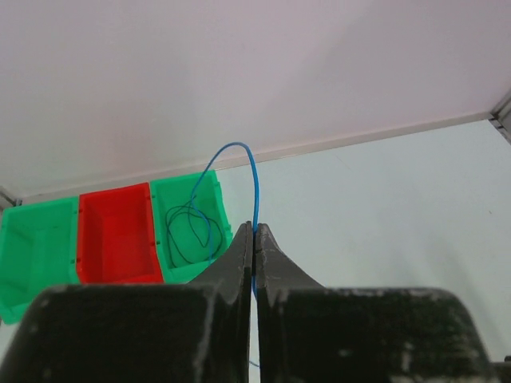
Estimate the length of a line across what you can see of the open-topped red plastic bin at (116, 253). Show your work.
Real size ≈ 12.0 cm
Opposite edges: (77, 243), (153, 232)
Apparent size = √((153 − 77)² + (243 − 232)²) = 77 px
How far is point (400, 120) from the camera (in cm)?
75.3
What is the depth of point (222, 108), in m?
0.58
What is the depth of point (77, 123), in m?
0.53
